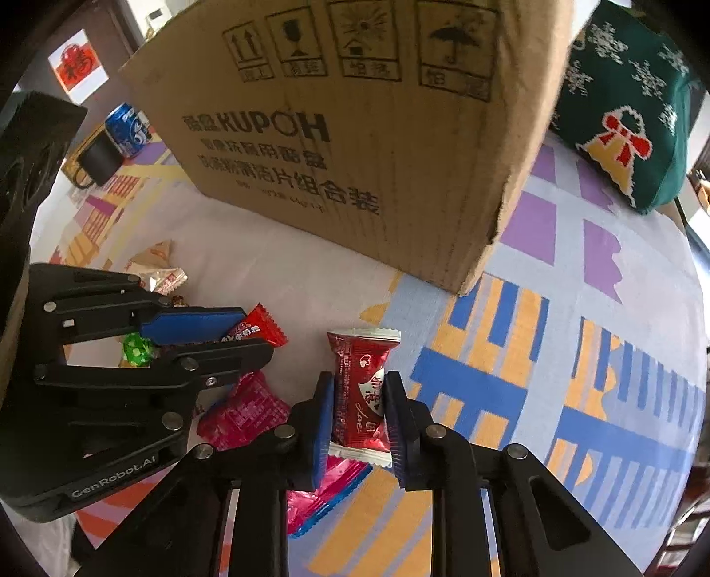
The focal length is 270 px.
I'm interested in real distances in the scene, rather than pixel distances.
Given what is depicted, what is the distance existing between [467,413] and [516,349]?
0.043 metres

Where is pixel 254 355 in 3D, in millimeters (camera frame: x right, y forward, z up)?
(-48, 119, -23)

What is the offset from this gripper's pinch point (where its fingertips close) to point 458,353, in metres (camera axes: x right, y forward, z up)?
(0.048, 0.000, 0.013)

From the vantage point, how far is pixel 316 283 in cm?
15.5

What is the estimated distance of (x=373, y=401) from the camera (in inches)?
4.16

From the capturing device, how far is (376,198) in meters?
0.099

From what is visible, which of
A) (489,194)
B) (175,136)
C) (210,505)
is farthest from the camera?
(175,136)

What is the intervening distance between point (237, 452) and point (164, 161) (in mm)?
393

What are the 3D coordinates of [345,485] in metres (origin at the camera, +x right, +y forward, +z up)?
(-0.006, 0.103, -0.080)

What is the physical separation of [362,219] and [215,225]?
0.447 feet

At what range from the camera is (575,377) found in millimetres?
113

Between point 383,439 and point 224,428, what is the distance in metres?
0.076

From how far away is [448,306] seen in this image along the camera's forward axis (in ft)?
0.456

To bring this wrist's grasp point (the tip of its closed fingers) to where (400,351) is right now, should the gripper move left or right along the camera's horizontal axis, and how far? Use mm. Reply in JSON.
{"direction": "right", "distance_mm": 19}

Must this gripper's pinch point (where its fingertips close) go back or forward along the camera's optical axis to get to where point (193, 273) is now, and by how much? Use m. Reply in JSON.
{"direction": "forward", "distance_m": 0.043}

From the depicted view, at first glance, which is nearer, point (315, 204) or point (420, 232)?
point (420, 232)

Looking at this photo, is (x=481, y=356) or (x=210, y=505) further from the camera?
(x=481, y=356)

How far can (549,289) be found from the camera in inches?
5.28

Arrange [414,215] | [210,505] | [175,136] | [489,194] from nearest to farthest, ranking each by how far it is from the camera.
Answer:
1. [210,505]
2. [489,194]
3. [414,215]
4. [175,136]

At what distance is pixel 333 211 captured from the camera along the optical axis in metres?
0.126

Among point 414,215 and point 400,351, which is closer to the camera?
point 414,215

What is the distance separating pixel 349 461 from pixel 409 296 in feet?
0.289

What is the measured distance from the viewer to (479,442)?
111mm

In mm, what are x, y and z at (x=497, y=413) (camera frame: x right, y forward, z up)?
(68, 115, -53)

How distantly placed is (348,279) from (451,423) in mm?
94

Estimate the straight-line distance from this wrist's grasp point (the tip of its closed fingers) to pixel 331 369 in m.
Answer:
0.016

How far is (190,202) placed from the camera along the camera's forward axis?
8.22 inches
